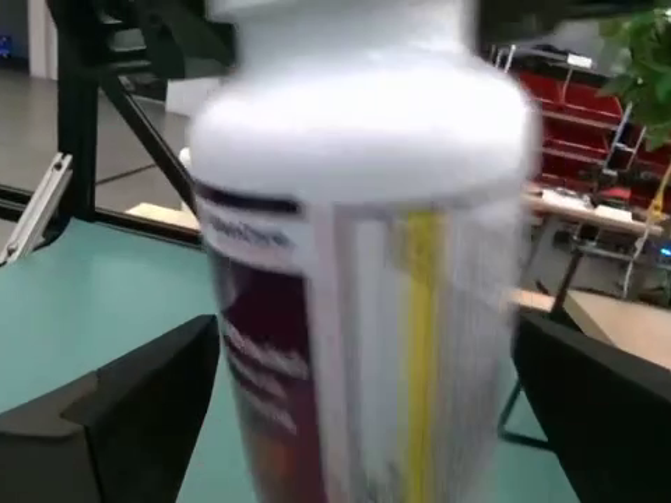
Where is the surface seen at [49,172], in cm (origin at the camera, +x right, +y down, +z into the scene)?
(-34.7, -9.6, 53.4)

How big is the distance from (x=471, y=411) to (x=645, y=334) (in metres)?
0.27

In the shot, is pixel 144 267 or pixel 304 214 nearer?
pixel 304 214

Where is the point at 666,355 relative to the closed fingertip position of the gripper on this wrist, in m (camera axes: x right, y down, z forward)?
(0.186, 0.042, 0.159)

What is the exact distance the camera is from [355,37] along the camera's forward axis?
67 millimetres

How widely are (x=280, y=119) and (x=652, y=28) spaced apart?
444 mm

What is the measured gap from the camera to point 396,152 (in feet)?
0.21

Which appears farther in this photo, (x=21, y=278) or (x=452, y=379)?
(x=21, y=278)

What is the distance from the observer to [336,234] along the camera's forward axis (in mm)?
67

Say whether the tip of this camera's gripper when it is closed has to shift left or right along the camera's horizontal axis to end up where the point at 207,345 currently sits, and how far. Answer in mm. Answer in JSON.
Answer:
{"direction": "left", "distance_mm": 34}

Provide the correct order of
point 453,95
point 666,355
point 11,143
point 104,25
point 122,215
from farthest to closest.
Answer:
1. point 11,143
2. point 122,215
3. point 666,355
4. point 104,25
5. point 453,95

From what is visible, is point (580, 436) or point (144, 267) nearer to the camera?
point (580, 436)

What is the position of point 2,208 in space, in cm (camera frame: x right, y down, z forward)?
(-44.7, -5.7, 58.7)

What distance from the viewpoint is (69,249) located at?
52.6cm

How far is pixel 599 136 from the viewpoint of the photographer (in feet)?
11.66

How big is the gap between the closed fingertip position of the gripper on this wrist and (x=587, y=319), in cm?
25.3

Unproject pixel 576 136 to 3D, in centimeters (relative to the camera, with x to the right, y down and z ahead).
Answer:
(187.2, -89.7, 356.9)

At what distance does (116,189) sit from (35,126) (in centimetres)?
132.5

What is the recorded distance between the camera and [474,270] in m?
0.07

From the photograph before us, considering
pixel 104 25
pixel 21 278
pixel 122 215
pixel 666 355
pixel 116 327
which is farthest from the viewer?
pixel 122 215

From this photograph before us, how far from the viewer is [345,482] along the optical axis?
8.5 centimetres

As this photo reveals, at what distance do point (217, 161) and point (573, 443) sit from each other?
8.2 cm

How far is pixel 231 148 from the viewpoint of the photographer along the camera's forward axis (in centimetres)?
7.0

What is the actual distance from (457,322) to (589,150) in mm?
4052

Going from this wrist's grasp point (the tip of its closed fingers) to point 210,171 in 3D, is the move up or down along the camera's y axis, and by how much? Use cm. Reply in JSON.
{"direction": "up", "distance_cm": 3.2}

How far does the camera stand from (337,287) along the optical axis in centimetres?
7.0

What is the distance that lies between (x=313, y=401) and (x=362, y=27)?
0.06 meters
